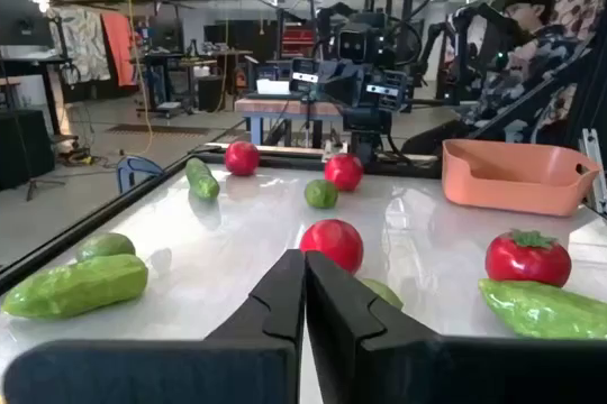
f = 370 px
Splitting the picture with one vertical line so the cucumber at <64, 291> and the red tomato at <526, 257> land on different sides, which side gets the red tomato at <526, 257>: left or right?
Right
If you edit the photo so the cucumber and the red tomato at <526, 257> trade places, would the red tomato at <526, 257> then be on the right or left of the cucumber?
Left
